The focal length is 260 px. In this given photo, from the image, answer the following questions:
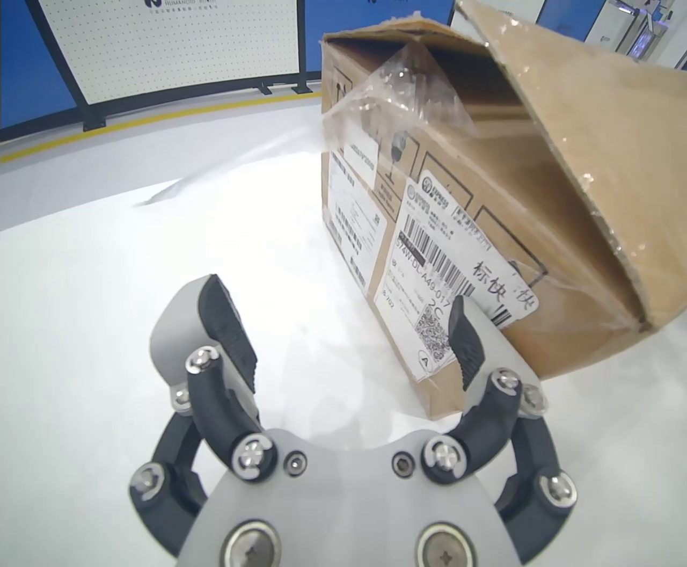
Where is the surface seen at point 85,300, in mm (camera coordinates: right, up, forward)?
(-237, -15, 216)

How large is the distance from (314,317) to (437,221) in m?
0.14

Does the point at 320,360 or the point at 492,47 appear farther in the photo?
the point at 320,360

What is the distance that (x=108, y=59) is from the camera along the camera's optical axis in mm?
1344

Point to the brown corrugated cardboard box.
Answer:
(482, 187)

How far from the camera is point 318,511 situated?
0.163ft

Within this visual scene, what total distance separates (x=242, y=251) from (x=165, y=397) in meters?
0.14

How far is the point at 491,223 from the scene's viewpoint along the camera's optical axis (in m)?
0.10

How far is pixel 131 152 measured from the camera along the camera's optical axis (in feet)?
4.55

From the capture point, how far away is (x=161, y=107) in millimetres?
1680

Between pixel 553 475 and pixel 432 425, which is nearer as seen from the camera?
pixel 553 475

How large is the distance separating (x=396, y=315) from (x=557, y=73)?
152 mm

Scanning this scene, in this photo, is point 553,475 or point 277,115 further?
point 277,115

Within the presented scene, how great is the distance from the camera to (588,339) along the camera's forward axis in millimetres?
73

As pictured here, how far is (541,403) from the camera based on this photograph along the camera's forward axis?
0.256 feet

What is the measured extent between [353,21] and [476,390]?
2823 millimetres

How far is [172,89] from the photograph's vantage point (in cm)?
163.4

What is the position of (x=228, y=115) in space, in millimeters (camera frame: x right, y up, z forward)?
(-843, 1169, 1726)
